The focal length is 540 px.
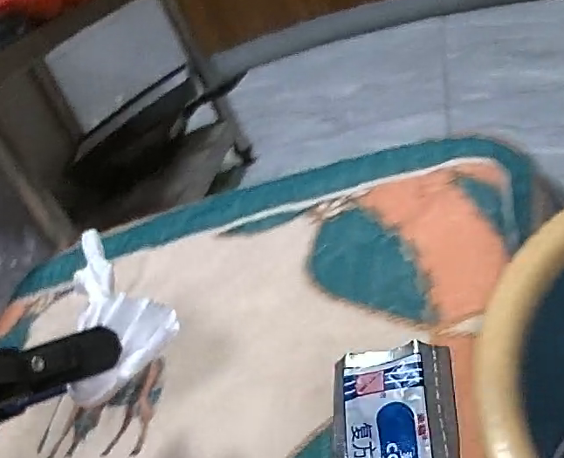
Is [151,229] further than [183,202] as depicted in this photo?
No

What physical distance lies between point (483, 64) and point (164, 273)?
0.967 meters

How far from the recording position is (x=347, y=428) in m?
0.120

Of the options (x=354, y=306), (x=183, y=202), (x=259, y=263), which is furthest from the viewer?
(x=183, y=202)

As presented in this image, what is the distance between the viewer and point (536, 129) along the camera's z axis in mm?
822

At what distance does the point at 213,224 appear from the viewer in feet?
1.487

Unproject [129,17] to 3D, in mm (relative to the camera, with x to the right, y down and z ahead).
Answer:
(-453, -618, 1427)

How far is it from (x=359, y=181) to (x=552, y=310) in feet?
0.667

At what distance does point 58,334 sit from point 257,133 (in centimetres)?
89.4

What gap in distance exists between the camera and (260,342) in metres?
0.311

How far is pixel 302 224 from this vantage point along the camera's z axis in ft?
1.281

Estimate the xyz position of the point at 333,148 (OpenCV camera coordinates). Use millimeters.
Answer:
(94, -157, 1040)

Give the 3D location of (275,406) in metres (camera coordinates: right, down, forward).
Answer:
(-0.005, 0.090, 0.265)

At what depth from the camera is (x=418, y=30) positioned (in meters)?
1.493

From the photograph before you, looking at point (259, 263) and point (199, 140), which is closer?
point (259, 263)

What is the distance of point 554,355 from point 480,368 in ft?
0.221

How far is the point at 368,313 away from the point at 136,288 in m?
0.221

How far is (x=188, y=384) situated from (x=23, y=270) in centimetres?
67.3

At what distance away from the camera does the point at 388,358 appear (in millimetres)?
127

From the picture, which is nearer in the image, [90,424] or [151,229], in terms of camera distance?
[90,424]

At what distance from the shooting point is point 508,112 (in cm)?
89.9

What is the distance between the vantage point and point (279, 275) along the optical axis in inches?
13.96

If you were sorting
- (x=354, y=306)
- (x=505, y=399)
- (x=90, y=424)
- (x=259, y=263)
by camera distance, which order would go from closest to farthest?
(x=505, y=399)
(x=354, y=306)
(x=90, y=424)
(x=259, y=263)
